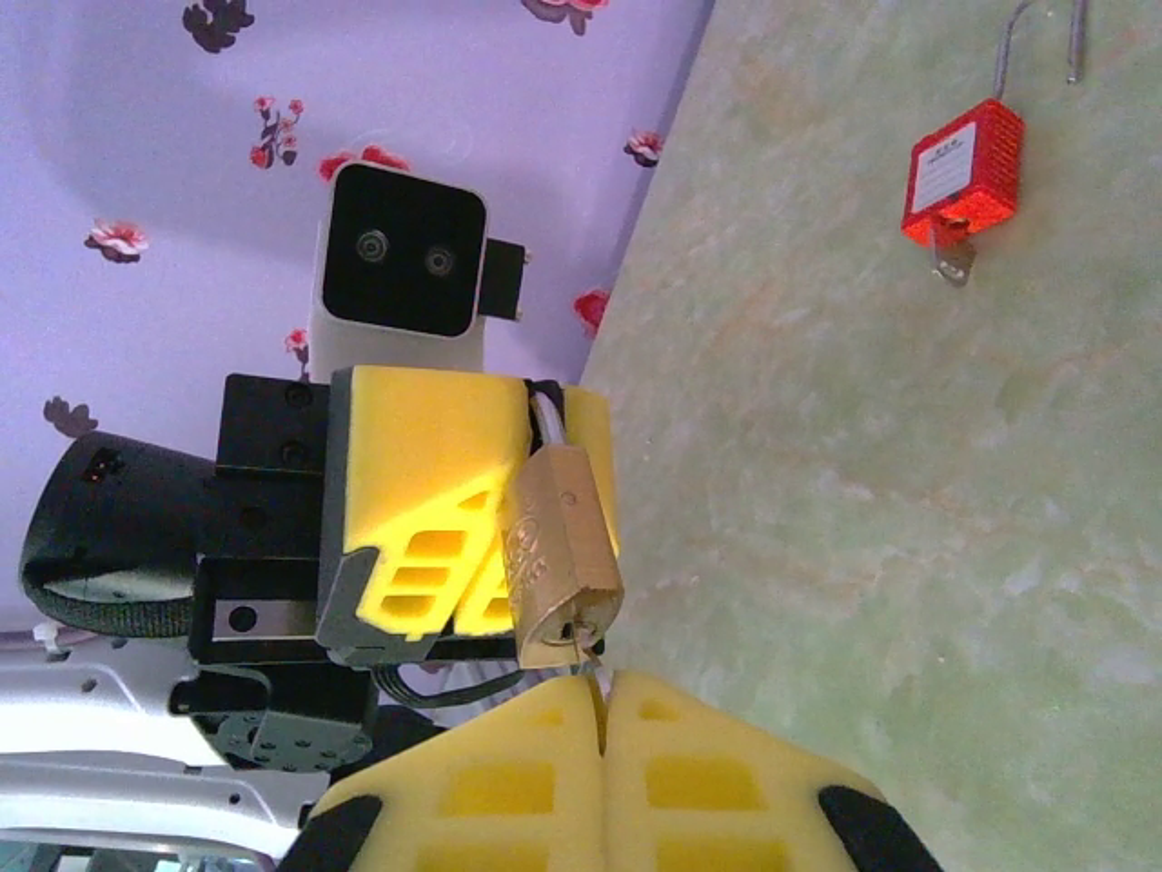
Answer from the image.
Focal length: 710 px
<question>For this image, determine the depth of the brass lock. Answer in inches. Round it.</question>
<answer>4</answer>
